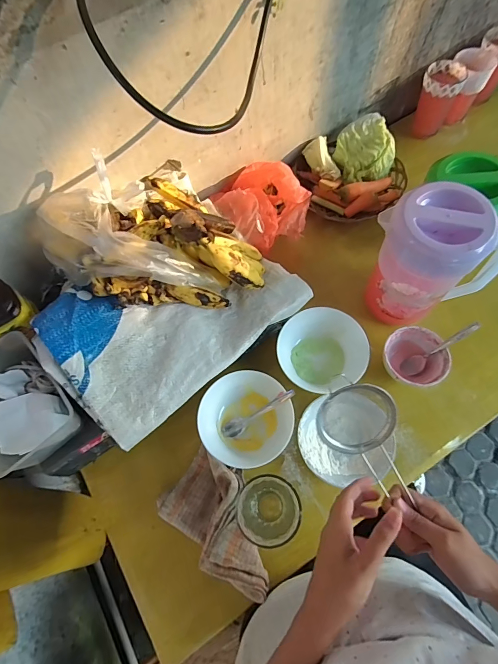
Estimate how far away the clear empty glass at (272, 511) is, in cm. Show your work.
Opposite edges: (268, 474), (268, 549)
Real size across the view ≈ 10.1 cm
Size in pixels = 549 - 474 = 75 px
Focal length ≈ 360 px
Distance = focal length * real size / size in pixels = 360 * 10.1 / 75 = 48.5 cm
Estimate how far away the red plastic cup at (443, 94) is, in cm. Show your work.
Opposite edges: (451, 60), (423, 138)
Real size across the view ≈ 17.9 cm
Size in pixels = sqrt((451 - 423)^2 + (138 - 60)^2) = 83 px
Distance = focal length * real size / size in pixels = 360 * 17.9 / 83 = 77.6 cm
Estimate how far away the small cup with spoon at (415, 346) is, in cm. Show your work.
Opposite edges: (383, 356), (451, 356)
Real size across the view ≈ 11.2 cm
Size in pixels = 451 - 383 = 68 px
Distance = focal length * real size / size in pixels = 360 * 11.2 / 68 = 59.3 cm
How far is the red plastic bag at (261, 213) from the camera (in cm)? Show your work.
Opposite edges: (240, 171), (299, 236)
Real size across the view ≈ 15.7 cm
Size in pixels = sqrt((299 - 240)^2 + (236 - 171)^2) = 88 px
Distance = focal length * real size / size in pixels = 360 * 15.7 / 88 = 64.2 cm
